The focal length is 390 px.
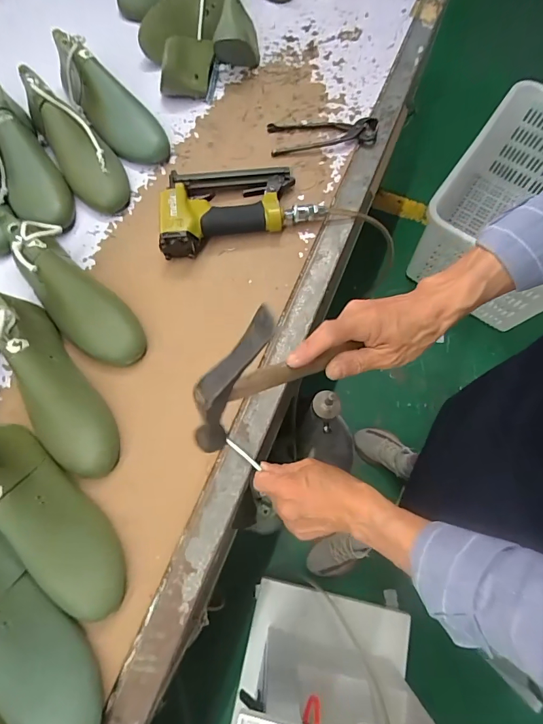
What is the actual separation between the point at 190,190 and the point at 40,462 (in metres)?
0.406

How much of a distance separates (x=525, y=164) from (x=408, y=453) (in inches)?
44.80

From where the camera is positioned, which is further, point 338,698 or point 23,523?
point 338,698

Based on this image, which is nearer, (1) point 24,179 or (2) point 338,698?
(1) point 24,179

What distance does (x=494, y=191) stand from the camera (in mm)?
1451

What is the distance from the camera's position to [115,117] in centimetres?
58.4

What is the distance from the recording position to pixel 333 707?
2.341ft

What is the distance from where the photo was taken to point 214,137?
617mm

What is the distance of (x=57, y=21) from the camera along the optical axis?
760 mm

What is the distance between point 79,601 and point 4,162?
564 mm

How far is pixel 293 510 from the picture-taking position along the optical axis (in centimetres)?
42.3

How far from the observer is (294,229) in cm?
56.5

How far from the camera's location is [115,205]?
574 millimetres

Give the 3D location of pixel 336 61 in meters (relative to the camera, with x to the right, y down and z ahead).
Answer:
(0.110, -0.507, 0.664)

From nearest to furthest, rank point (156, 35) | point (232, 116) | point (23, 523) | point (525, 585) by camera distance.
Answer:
point (525, 585) < point (23, 523) < point (232, 116) < point (156, 35)

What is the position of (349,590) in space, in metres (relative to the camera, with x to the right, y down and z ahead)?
(0.214, 0.631, 1.085)

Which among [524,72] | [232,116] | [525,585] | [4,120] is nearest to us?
[525,585]

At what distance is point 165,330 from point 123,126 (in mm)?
326

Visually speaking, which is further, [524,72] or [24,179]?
[524,72]

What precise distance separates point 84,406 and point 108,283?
17.5cm

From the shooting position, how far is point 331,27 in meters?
0.679

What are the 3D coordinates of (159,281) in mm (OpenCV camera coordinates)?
(-155, -112, 542)

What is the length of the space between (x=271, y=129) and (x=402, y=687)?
42.85 inches
